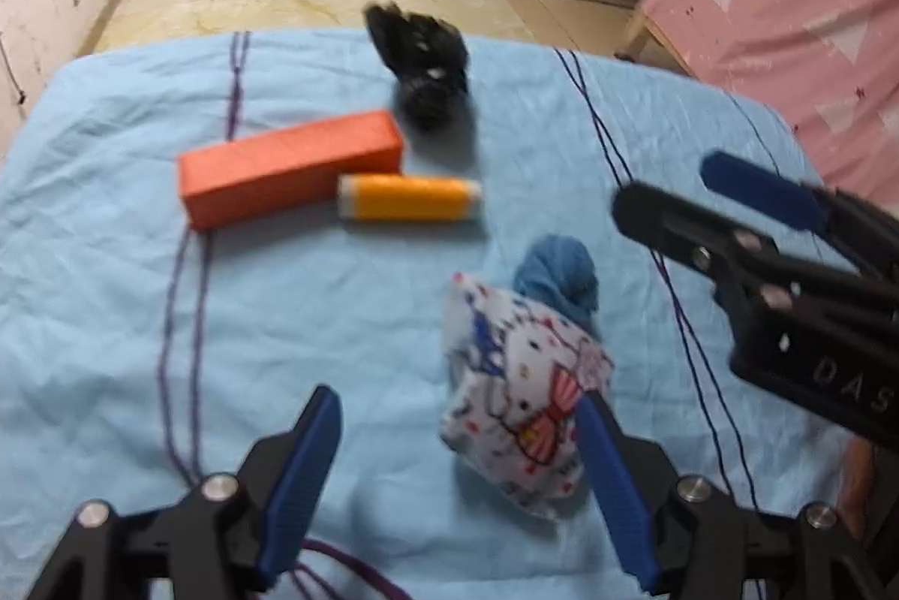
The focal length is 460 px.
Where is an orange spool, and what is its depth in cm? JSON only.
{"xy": [410, 187], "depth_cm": 17.7}
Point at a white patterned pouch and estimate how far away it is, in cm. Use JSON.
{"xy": [518, 393], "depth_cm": 12.4}
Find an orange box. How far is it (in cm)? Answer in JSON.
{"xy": [293, 168], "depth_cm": 16.2}
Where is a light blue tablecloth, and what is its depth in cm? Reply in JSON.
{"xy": [76, 303], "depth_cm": 13.7}
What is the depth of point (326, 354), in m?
0.155
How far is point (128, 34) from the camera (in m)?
1.270
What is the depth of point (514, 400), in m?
0.123
